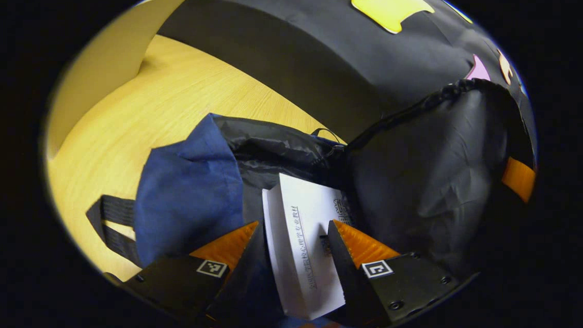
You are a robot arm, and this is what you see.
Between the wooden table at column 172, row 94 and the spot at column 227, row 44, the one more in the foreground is the wooden table at column 172, row 94.
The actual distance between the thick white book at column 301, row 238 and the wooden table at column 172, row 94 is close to 0.254 m.
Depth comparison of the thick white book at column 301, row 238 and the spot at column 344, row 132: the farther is the spot at column 344, row 132.
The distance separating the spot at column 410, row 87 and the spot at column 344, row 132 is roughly 0.234 m.
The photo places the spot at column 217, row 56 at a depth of 0.294 m.
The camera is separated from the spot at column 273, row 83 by 0.345 m.
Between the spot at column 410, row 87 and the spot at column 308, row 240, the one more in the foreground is the spot at column 308, row 240.
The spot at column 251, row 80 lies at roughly 0.329 m from the camera.
